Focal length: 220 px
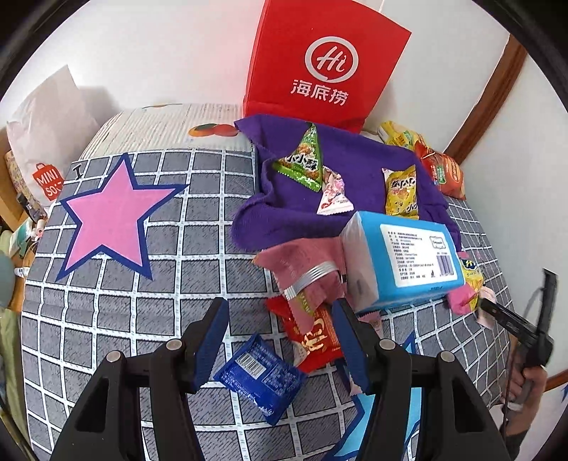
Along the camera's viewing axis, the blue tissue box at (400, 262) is 17.6cm out.
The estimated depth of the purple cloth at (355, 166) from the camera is 32.8cm.
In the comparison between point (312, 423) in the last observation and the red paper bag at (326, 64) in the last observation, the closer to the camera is point (312, 423) in the last observation.
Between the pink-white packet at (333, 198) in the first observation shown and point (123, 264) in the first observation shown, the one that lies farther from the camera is the pink-white packet at (333, 198) in the first observation shown.
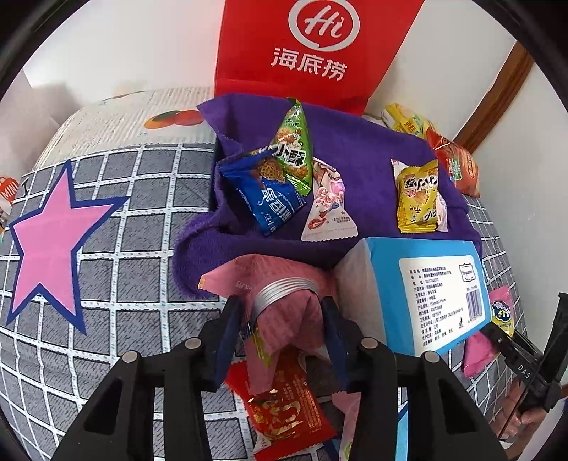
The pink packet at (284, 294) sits 10.2cm from the camera.
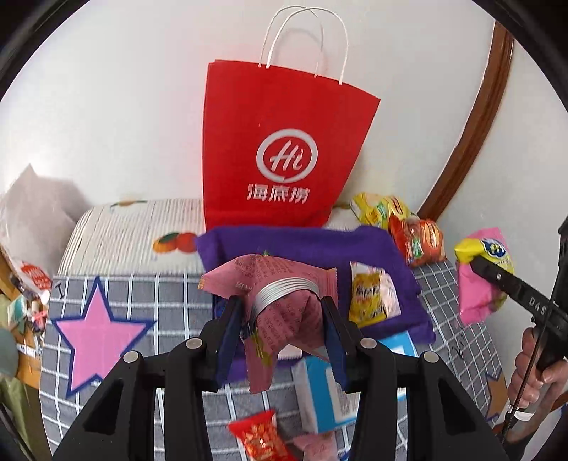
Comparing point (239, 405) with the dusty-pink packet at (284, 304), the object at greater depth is point (239, 405).
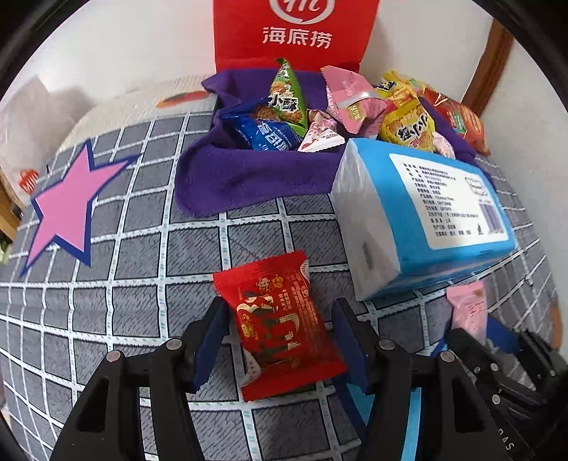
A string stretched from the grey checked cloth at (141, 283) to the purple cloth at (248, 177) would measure 9.8cm.
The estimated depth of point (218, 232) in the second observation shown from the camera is 12.0cm.
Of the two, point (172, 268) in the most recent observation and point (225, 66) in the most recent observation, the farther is point (225, 66) in the most recent observation.
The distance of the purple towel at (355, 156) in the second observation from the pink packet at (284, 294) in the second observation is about 22.1cm.
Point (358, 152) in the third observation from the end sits 25.4cm from the camera.
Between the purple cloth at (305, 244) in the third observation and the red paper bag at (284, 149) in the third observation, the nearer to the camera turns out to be the red paper bag.
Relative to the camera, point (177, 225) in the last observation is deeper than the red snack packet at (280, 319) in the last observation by 3.7cm.
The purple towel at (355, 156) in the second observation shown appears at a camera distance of 24.9cm.
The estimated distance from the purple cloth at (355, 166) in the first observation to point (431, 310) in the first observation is 24.8cm.
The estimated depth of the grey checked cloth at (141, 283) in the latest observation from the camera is 11.8cm.
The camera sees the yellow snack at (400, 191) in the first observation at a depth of 27.0cm.
